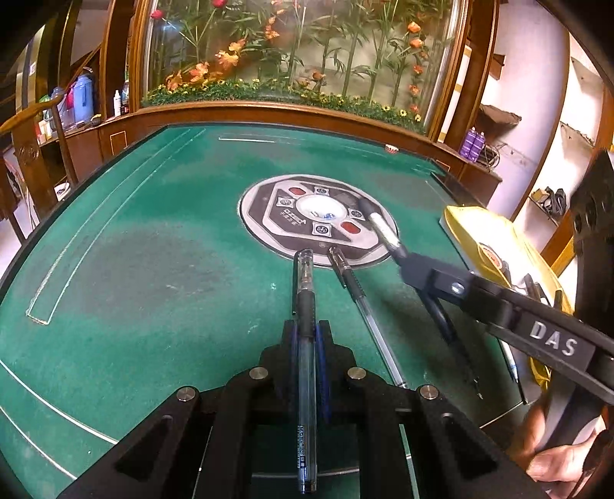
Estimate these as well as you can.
How far are pixel (174, 124) and pixel (353, 380) from each other (mm)?

About 719 mm

Find the distance between pixel (400, 93) and the camera. Give it in mm.

About 1039 mm

Hey, which is nearer the camera, pixel (353, 380) or the green felt table at (127, 269)?

Pixel (353, 380)

Camera distance of pixel (294, 244) (mm)?

About 227 mm

